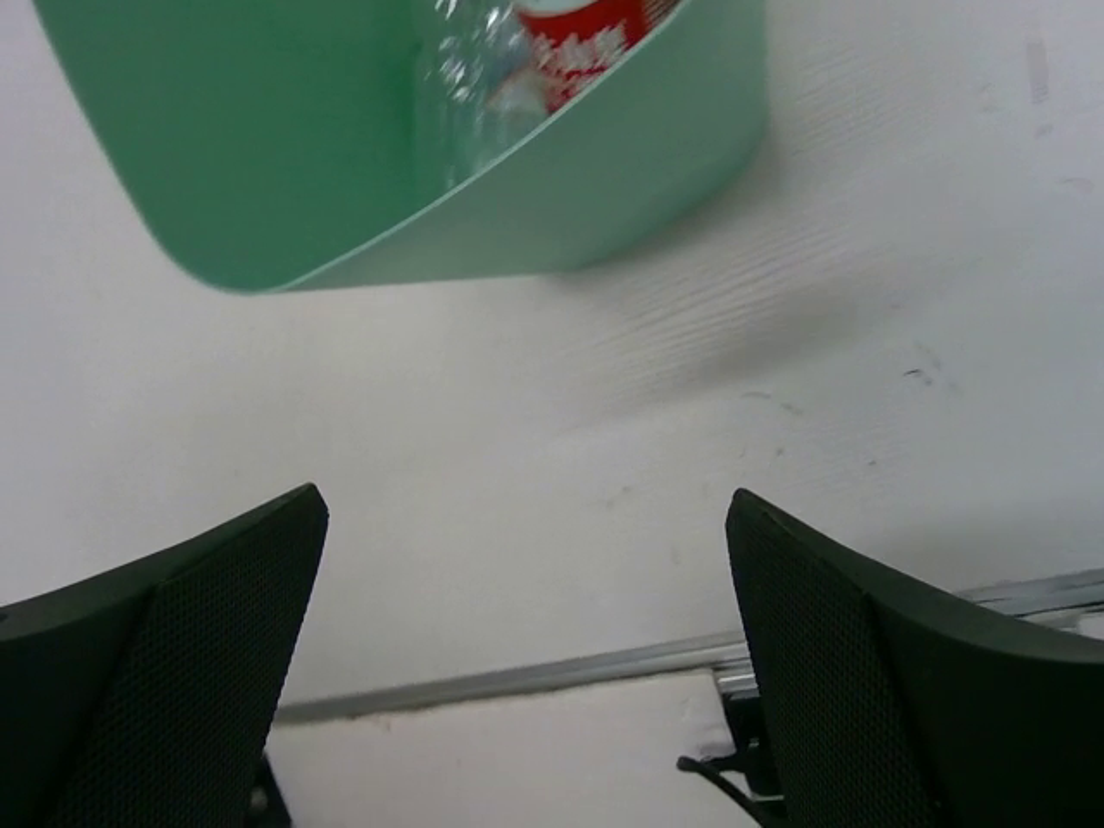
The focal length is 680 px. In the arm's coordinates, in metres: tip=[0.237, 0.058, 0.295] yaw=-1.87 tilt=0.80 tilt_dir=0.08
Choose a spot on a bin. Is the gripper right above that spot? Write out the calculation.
Bin: at (259, 138)
Where the gripper would land: (707, 383)
Gap right in the picture ≈ -0.144 m
Gap up in the picture ≈ 0.106 m
Picture right, in the arm's axes = (cos(yaw), sin(yaw)) = (cos(-1.87), sin(-1.87)) = (-0.295, -0.956)
Picture up, in the arm's axes = (-sin(yaw), cos(yaw)) = (0.956, -0.295)
Move = gap right · picture right + gap up · picture up = -0.144 · (-0.295, -0.956) + 0.106 · (0.956, -0.295) = (0.144, 0.106) m
New position = tip + move = (0.237, 0.058) + (0.144, 0.106) = (0.381, 0.164) m
Length of the move = √(0.144² + 0.106²) = 0.179 m
Lined up (within 0.02 m)? 0.179 ≥ 0.02, so no
